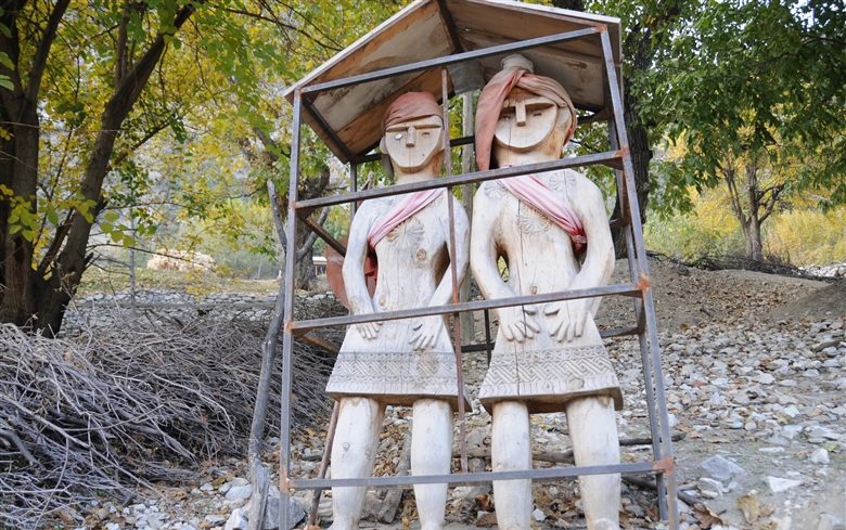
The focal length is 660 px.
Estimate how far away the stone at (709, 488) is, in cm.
302.4
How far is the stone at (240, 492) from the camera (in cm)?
344.7
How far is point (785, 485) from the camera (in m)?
2.910
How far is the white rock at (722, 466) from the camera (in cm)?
313.0
